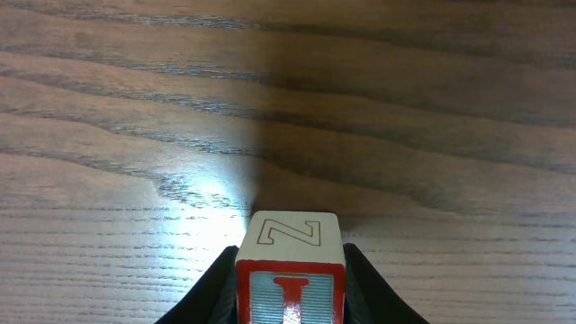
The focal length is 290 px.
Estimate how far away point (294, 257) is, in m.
0.076
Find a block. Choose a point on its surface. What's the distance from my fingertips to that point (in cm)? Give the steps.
Where the fingertips would meet: at (284, 268), depth ≈ 9.5 cm
Block: at (291, 261), depth ≈ 7.5 cm
Forward = object depth - fingertip depth = 7.5 - 9.5 = -2.0 cm
Right of the fingertips ≈ 0.2 cm
Down from the fingertips ≈ -0.9 cm
Total distance = √(forward² + right² + down²) = √((-2.0)² + 0.2² + (-0.9)²) = 2.2 cm
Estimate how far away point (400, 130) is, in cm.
9.7
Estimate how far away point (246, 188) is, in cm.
10.4
